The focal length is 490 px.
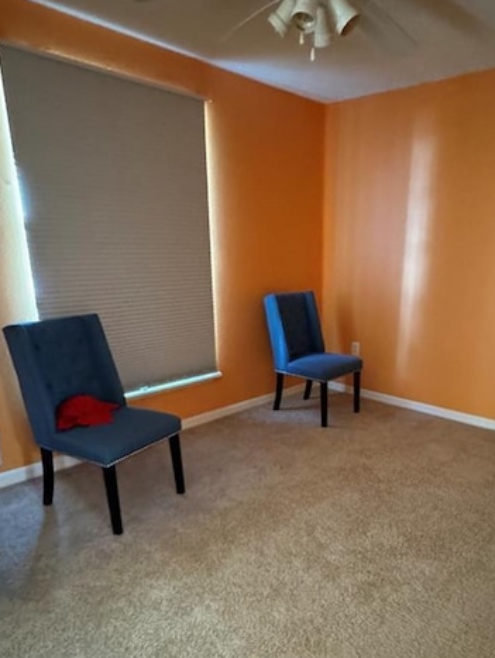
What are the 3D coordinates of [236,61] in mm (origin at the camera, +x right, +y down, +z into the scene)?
(-38, -1662, 3436)

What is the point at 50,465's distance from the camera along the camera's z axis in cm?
262

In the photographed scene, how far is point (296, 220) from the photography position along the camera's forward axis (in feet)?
13.8

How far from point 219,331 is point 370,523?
1934mm

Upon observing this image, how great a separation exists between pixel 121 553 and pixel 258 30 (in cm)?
274

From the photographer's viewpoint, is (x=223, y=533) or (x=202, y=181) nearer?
(x=223, y=533)

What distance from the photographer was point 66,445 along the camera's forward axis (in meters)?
2.40

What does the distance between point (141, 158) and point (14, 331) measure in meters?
1.35

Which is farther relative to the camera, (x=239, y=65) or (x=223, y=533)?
(x=239, y=65)

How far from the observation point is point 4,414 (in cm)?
286

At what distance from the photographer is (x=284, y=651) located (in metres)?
1.54

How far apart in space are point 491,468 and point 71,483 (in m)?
2.48

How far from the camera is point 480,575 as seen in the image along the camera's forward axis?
1837 millimetres

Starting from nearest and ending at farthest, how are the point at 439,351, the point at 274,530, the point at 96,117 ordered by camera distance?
the point at 274,530
the point at 96,117
the point at 439,351

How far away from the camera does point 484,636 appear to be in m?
1.52

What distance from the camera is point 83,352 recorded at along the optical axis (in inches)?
110

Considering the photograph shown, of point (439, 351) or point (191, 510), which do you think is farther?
point (439, 351)

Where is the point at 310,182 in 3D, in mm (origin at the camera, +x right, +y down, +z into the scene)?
(558, -1178, 4271)

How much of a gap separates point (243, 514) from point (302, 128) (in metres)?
3.07

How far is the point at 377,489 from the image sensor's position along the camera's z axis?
102 inches

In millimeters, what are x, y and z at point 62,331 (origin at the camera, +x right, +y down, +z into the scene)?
(-938, 46, 2739)

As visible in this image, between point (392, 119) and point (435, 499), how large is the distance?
2.82m

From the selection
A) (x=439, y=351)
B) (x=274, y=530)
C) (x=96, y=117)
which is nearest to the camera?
(x=274, y=530)
